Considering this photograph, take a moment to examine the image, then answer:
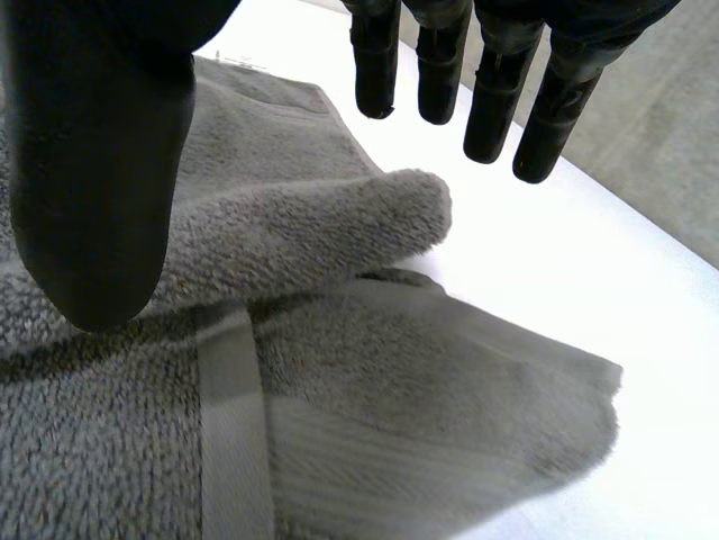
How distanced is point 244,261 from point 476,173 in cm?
35.4

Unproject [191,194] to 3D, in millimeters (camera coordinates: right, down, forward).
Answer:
(-87, -38, 235)

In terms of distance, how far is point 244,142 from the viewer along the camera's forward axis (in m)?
0.297

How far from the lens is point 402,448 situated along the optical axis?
0.151m

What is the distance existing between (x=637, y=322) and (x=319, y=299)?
0.938ft

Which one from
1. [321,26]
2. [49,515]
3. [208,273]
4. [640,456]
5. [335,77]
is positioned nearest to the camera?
[49,515]

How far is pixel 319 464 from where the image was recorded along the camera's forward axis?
0.445 feet

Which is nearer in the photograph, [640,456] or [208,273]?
[208,273]

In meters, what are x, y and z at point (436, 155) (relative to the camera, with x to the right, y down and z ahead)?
(0.082, -0.112, 0.451)

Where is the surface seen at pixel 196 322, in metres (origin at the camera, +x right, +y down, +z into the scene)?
(-0.053, 0.019, 0.146)

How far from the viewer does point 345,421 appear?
0.148 meters

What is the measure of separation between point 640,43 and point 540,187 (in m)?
0.272

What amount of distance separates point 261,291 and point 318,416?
0.158 feet

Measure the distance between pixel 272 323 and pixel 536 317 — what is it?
199 millimetres

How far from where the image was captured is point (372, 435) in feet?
0.488

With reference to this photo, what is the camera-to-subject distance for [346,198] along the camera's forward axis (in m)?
0.193

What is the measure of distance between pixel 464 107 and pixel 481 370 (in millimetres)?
563

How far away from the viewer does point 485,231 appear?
0.359 m

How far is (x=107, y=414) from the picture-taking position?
0.117 metres

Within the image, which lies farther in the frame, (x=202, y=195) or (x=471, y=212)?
(x=471, y=212)

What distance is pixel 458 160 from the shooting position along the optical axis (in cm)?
46.6

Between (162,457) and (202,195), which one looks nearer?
(162,457)

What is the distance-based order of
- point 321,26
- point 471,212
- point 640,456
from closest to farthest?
point 640,456 → point 471,212 → point 321,26
